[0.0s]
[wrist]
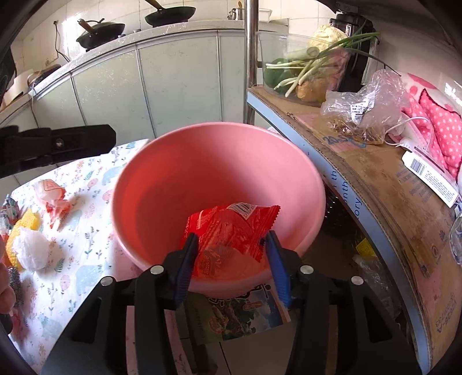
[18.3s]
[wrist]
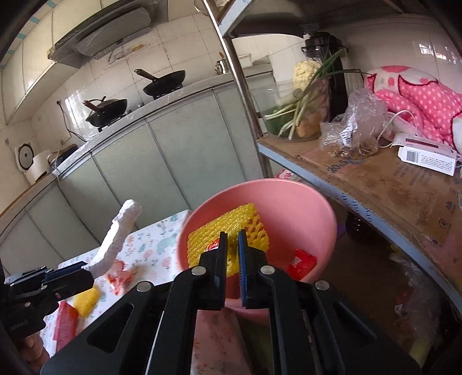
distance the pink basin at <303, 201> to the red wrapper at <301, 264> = 122 millimeters
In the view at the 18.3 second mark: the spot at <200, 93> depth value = 840 millimeters
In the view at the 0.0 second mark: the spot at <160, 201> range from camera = 239 millimeters
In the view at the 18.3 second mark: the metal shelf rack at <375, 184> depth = 198 millimeters
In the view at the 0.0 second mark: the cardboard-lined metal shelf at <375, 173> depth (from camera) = 170 millimeters
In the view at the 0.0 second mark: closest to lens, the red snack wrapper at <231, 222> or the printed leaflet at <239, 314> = the red snack wrapper
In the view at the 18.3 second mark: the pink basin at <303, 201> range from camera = 277 millimeters
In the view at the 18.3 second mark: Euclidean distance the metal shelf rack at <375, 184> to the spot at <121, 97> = 1672 millimeters
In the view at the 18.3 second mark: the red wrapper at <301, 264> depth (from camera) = 295 millimeters
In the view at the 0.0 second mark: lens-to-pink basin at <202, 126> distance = 245 millimeters
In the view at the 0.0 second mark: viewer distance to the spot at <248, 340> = 235 millimeters
